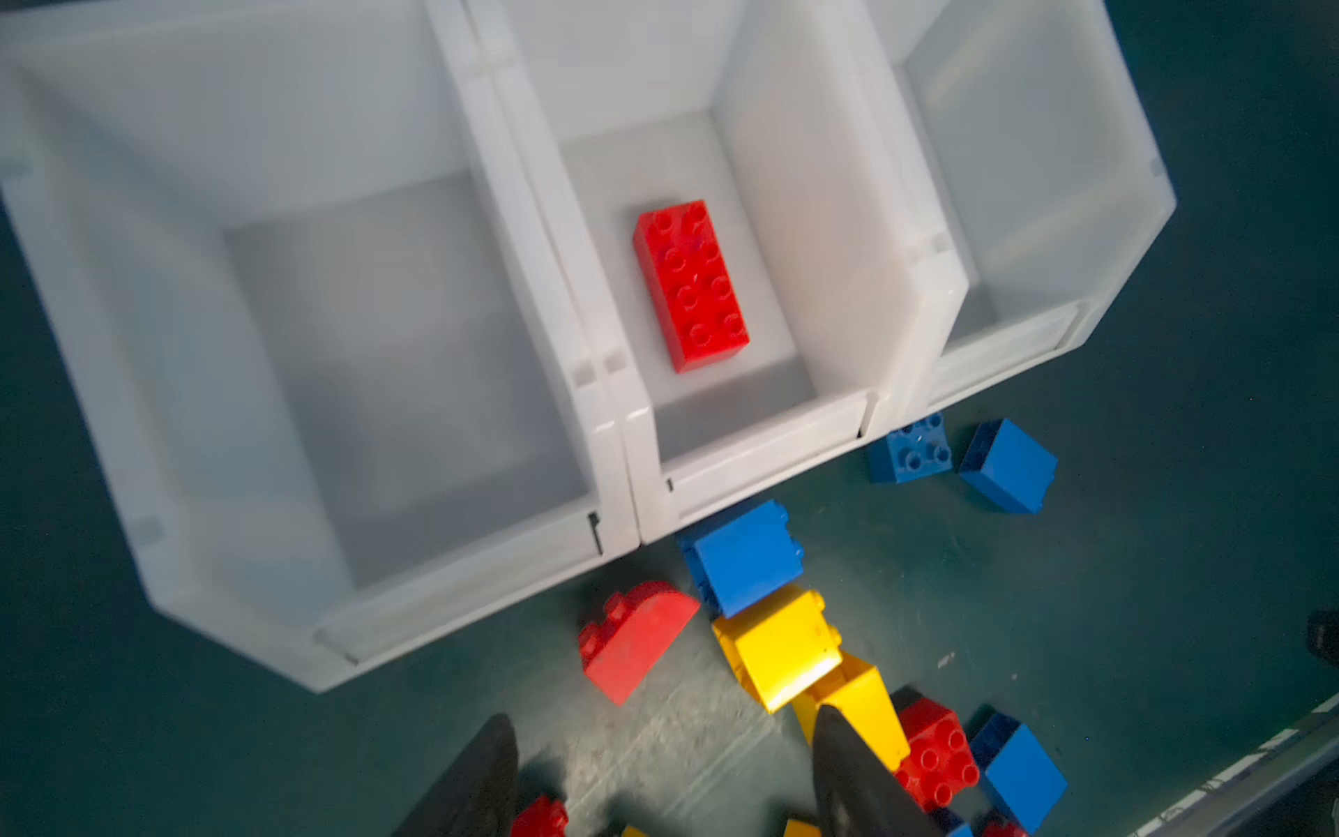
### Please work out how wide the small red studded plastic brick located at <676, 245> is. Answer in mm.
34 mm

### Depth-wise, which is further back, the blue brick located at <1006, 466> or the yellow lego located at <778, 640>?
the blue brick

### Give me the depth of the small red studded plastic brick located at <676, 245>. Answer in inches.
8 in

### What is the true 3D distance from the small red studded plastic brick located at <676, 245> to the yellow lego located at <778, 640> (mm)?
160 mm

